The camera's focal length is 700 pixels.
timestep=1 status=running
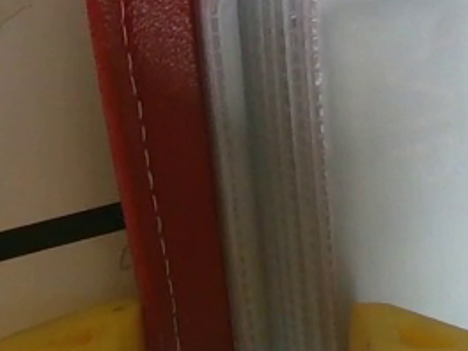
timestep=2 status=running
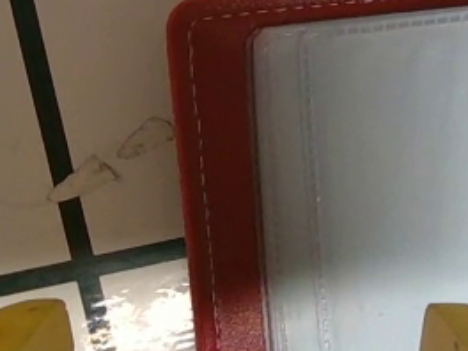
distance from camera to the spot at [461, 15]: 11.2 cm.
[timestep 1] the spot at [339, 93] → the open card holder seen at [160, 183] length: 2.4 cm.
